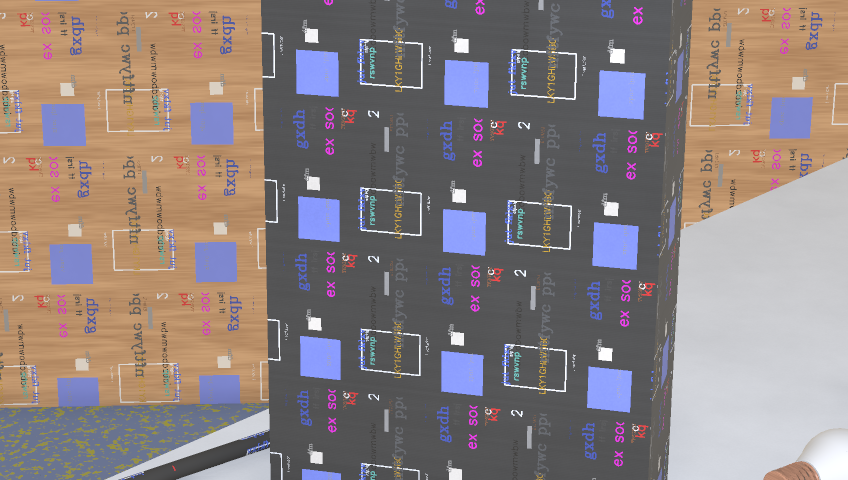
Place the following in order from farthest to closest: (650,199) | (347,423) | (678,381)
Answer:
1. (678,381)
2. (347,423)
3. (650,199)

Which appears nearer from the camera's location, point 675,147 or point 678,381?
point 675,147

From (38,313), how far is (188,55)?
49.6 cm

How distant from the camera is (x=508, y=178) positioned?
719 mm

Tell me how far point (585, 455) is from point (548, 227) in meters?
0.09

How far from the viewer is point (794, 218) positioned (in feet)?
3.79

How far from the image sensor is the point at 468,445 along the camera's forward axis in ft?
2.49

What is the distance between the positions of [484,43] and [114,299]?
8.088 feet

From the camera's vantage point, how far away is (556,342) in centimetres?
73.4

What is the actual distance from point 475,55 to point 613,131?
58 mm

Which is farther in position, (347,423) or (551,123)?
(347,423)

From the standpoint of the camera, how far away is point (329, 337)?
29.88 inches

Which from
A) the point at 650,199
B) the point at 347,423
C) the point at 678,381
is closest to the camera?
the point at 650,199

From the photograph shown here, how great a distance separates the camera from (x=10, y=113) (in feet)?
9.84

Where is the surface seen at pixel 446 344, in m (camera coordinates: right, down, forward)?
(0.009, 0.041, 0.747)

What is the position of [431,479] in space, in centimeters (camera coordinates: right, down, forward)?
(0.3, 9.6, 76.7)

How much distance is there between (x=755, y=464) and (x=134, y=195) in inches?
91.02

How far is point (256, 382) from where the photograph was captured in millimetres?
3170

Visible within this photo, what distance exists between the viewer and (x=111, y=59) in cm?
298.1

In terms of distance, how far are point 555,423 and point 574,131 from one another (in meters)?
0.12

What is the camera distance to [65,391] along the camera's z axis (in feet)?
10.35

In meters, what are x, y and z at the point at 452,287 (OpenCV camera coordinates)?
(0.011, 0.018, 0.738)
